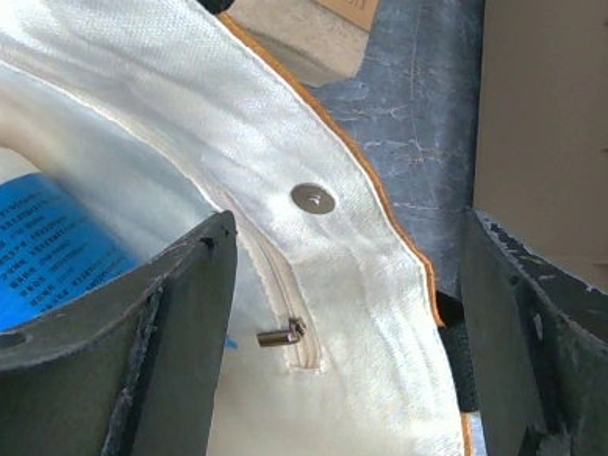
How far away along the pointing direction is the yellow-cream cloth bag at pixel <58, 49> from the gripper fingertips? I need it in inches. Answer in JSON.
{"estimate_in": 1.0}
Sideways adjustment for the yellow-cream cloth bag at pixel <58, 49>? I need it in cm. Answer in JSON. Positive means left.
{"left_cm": 6.6}
